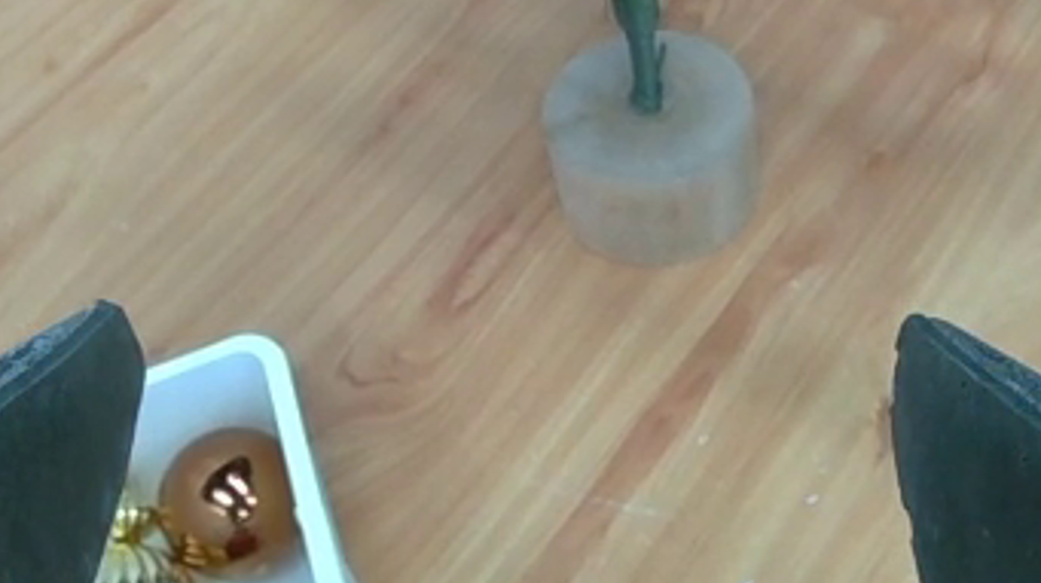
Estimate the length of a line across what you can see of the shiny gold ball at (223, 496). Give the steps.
Physical span ≈ 4.2 cm
Endpoints: (210, 434), (240, 569)
Apparent span = √((240 − 210)² + (569 − 434)²) = 138 px
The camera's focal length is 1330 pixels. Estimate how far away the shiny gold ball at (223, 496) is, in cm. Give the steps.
Distance from the camera = focal length × physical span / apparent span = 1330 × 4.2 / 138 = 40.5 cm
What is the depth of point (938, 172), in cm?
49.0
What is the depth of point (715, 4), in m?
0.563
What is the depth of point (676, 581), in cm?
41.0
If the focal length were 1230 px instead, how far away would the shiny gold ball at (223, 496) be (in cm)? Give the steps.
Distance from the camera = focal length × physical span / apparent span = 1230 × 4.2 / 138 = 37.4 cm
